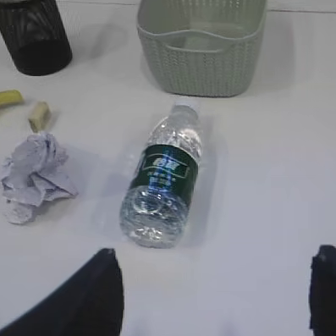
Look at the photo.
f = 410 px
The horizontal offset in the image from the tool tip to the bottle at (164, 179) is 4.1cm to the left.
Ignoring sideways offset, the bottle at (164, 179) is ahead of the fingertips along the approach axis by 24.3cm.
